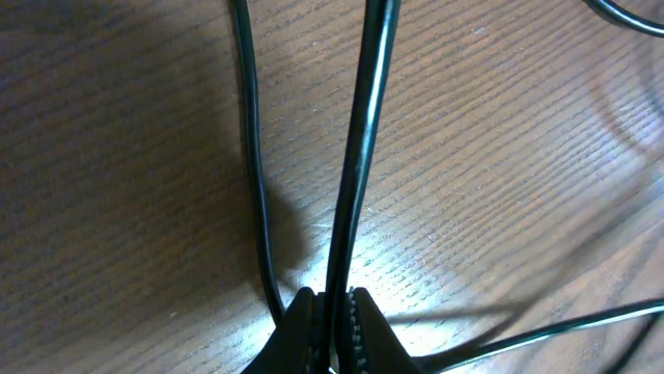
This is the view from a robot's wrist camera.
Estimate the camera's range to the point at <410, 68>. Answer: I'd estimate 121 millimetres.
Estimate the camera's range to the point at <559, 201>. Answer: I'd estimate 149 millimetres.
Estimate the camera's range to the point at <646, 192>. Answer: I'd estimate 166 millimetres.
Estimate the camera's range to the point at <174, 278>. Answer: I'd estimate 104 millimetres.
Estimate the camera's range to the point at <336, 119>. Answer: I'd estimate 115 millimetres.
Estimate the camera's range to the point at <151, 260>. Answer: I'd estimate 101 millimetres.
